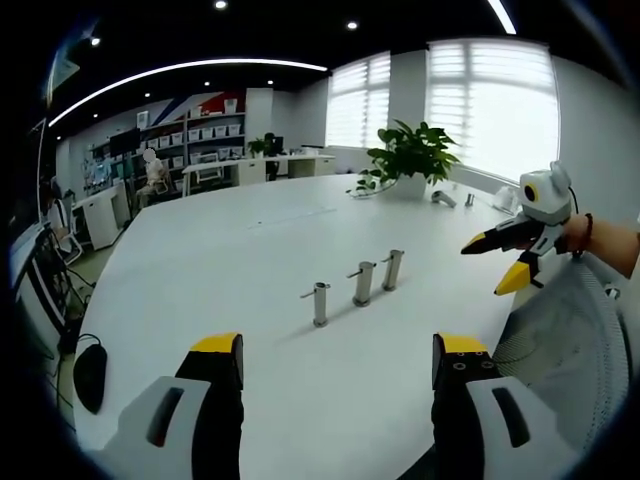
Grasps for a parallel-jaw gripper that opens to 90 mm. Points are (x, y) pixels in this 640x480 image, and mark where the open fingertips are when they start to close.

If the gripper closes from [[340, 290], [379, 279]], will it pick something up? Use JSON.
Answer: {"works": true}

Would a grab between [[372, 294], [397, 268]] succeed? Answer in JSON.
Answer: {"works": false, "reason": "slips"}

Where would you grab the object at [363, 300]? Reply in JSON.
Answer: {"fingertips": [[339, 294], [378, 276]]}

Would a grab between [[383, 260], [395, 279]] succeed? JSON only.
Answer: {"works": true}

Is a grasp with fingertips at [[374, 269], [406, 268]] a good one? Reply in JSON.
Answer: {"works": true}

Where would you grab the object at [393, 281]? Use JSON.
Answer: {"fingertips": [[375, 268], [406, 270]]}

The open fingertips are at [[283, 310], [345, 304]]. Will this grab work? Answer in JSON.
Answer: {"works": true}

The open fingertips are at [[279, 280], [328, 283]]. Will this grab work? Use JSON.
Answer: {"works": false, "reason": "misses"}

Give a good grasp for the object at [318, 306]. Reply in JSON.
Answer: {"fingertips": [[312, 299], [329, 310]]}

